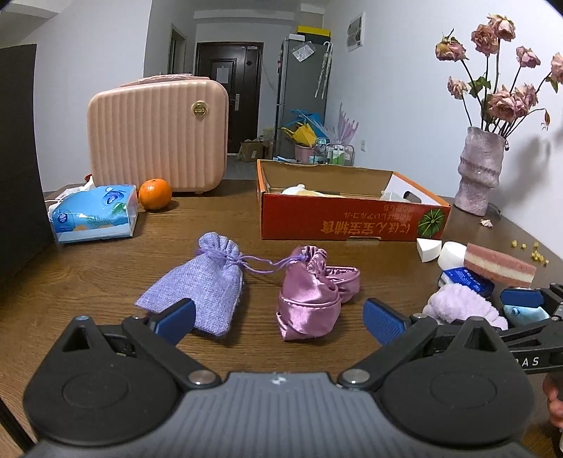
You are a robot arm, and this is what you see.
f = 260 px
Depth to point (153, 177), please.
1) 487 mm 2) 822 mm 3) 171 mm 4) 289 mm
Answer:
1)
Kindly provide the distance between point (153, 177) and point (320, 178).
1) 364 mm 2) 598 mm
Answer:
1)
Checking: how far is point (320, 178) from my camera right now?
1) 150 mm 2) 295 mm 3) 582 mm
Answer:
3)
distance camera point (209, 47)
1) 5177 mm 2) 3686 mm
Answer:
2)
